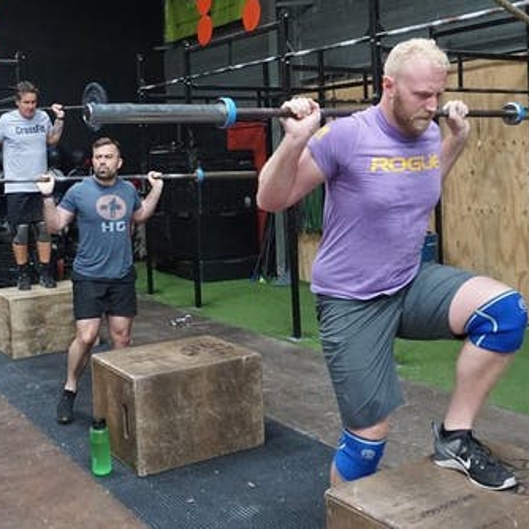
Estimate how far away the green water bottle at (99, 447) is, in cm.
321.1
